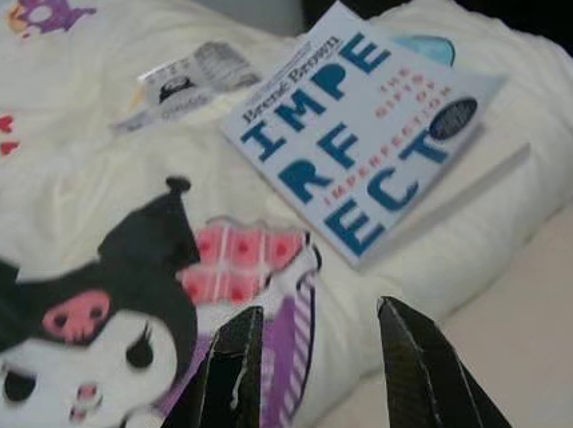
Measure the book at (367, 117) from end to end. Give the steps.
Real size ≈ 14.8 cm
Edge pixels: (289, 200), (428, 54)
Size in the image = √((428 - 289)² + (200 - 54)²) = 202 px
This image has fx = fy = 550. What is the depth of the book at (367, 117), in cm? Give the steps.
Distance from the camera = focal length · real size / size in the image = 550 · 14.8 / 202 = 40.3 cm
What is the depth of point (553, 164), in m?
0.376
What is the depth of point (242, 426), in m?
0.078
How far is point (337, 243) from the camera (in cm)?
34.4
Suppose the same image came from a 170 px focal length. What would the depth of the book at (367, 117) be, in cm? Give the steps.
Distance from the camera = focal length · real size / size in the image = 170 · 14.8 / 202 = 12.5 cm
